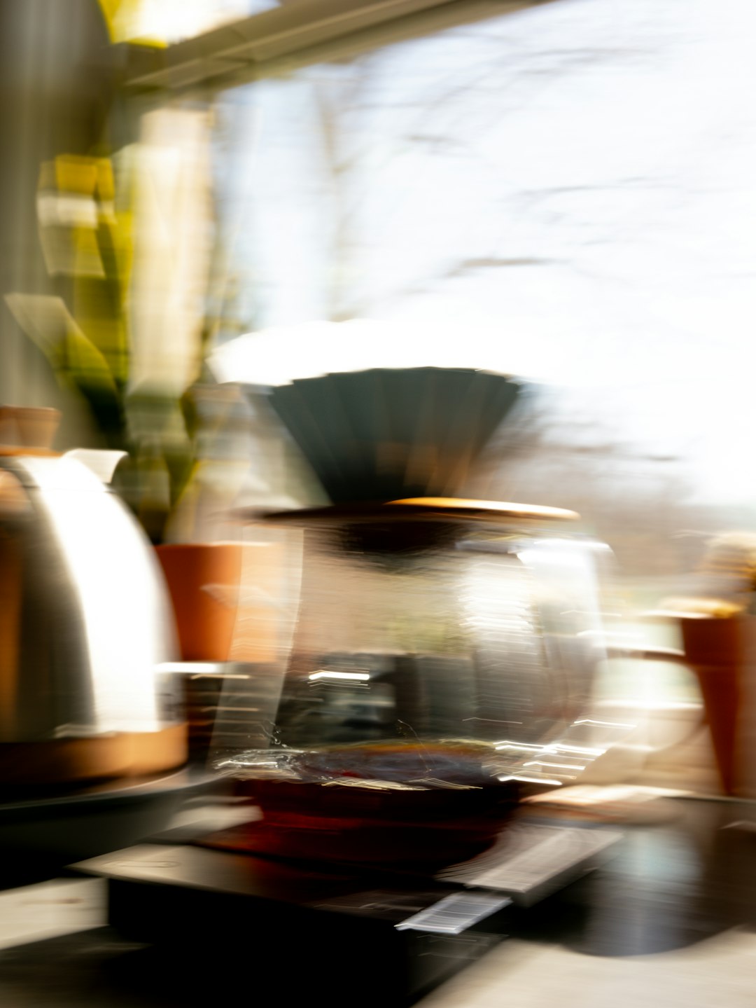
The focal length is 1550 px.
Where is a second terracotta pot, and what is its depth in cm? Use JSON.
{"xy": [202, 596], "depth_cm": 82.3}
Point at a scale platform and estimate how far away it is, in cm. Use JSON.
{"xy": [337, 911], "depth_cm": 48.0}
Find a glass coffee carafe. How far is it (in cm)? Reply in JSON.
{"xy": [418, 679], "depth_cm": 61.4}
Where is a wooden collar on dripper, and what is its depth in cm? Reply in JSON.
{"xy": [413, 521], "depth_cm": 56.1}
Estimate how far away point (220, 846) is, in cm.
54.2
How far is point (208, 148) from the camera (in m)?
1.094
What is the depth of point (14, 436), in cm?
65.3
